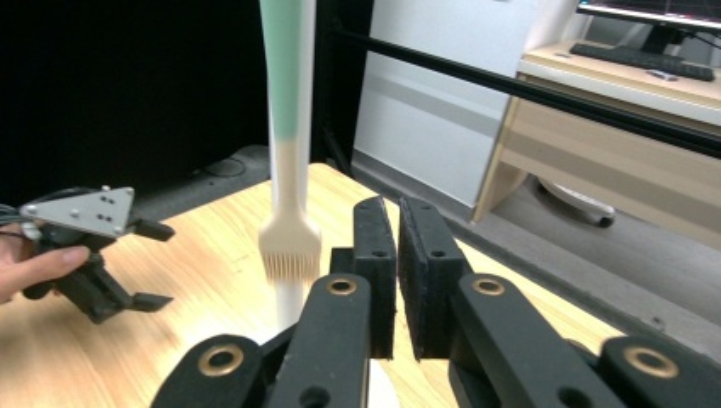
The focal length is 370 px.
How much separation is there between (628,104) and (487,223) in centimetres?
72.5

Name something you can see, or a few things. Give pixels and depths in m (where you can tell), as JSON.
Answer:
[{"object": "wooden desk", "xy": [613, 135]}, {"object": "monitor", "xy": [672, 14]}, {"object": "keyboard", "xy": [647, 60], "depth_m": 1.280}]

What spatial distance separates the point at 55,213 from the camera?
30.3cm

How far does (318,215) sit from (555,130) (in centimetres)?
107.8

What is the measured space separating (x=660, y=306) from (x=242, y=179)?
1.820 meters

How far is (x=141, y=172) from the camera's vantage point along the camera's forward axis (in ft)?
4.971

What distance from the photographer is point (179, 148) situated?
1589mm

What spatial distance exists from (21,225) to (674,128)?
1170 mm

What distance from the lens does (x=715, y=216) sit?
1103 mm

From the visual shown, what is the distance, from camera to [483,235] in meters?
1.600

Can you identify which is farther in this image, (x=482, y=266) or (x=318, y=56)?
(x=318, y=56)

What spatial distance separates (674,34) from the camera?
52.51 inches

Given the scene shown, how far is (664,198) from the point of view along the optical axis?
3.839ft

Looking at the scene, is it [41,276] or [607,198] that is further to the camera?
[607,198]

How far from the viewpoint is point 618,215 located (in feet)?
6.041

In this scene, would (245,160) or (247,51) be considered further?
(245,160)

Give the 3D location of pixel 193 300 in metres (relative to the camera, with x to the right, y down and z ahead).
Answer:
(-0.206, 0.120, 0.456)

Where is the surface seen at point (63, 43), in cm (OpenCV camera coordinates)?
(-91.6, -49.6, 113.5)
